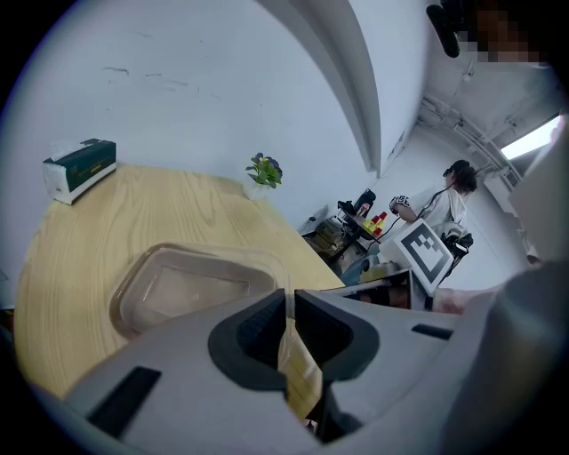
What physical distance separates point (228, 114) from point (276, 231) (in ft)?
1.327

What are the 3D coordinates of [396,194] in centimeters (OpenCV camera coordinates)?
(228.9, -65.3, 231.4)

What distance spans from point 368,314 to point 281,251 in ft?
0.841

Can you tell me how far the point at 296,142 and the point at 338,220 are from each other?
1807 millimetres

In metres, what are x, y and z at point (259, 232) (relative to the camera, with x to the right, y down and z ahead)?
(-0.067, 0.018, 0.323)

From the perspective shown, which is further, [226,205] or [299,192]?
[299,192]

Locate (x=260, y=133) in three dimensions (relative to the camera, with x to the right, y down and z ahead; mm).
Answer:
(-101, -360, 462)

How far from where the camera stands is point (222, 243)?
9.19 inches

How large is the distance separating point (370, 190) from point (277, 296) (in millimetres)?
3073

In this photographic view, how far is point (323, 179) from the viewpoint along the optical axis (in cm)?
109.5

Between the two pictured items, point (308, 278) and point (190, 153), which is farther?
point (190, 153)

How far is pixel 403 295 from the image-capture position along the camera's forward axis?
0.093 meters

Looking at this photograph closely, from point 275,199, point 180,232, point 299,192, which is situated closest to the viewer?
point 180,232

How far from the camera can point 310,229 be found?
1.891 m

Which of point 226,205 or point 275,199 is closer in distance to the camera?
point 226,205

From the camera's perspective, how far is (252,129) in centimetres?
42.8

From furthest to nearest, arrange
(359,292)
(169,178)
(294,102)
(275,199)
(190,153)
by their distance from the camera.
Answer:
(275,199) > (294,102) > (190,153) > (169,178) > (359,292)

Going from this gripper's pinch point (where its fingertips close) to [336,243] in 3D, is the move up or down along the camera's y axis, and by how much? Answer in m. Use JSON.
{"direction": "down", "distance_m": 0.230}

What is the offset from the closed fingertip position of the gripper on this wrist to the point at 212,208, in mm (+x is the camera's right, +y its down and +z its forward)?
(-185, -93, 182)

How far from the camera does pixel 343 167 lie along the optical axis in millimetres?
1210

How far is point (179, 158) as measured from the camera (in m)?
0.324

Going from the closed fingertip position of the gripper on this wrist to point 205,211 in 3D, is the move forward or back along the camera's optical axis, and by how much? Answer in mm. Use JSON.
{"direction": "forward", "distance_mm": 164}

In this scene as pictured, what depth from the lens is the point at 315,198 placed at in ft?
4.132

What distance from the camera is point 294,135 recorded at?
1.885ft

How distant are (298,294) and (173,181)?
39.3cm

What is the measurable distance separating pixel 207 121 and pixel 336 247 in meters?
2.066

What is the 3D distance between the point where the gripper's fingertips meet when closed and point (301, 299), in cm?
2.0
